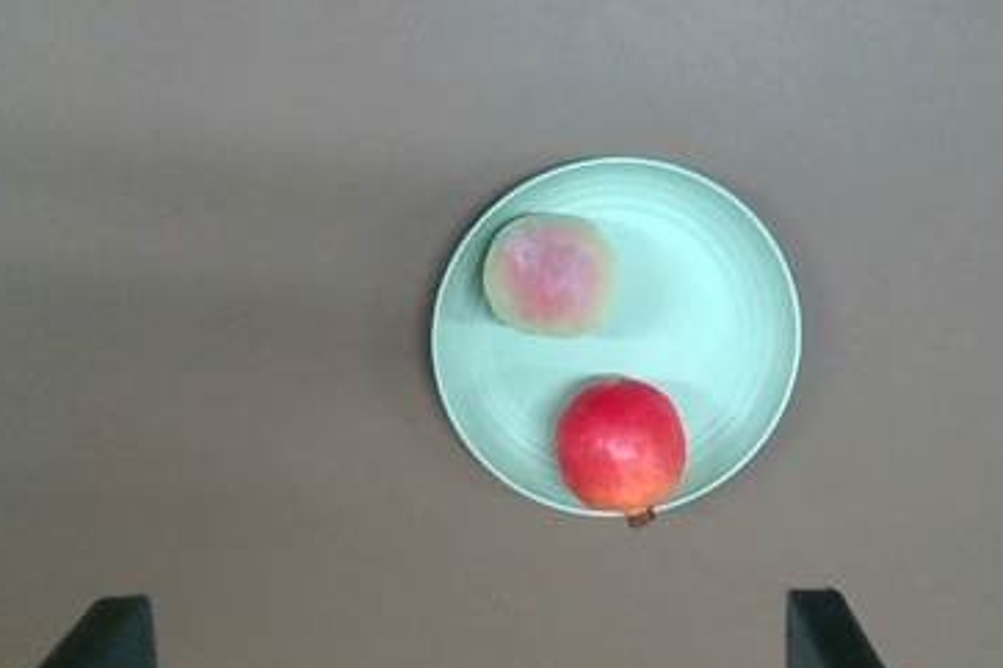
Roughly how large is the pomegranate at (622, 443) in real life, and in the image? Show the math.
Real span ≈ 7.9 cm
Edges: (594, 509), (648, 385)
Apparent span = sqrt((648 - 594)^2 + (509 - 385)^2) = 135 px
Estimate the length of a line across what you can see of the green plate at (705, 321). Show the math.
Real span ≈ 22.5 cm
Edges: (432, 336), (799, 336)
Apparent span = 799 - 432 = 367 px
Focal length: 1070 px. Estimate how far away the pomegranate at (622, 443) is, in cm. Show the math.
Distance from the camera = focal length * real span / apparent span = 1070 * 7.9 / 135 = 62.6 cm
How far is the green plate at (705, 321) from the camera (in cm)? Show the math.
Distance from the camera = focal length * real span / apparent span = 1070 * 22.5 / 367 = 65.6 cm
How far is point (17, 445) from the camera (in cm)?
67.7
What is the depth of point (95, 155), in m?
0.65
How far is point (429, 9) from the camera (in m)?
0.64
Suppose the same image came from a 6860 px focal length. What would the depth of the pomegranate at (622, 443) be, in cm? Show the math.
Distance from the camera = focal length * real span / apparent span = 6860 * 7.9 / 135 = 401.4 cm
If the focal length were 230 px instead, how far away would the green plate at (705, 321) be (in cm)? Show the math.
Distance from the camera = focal length * real span / apparent span = 230 * 22.5 / 367 = 14.1 cm
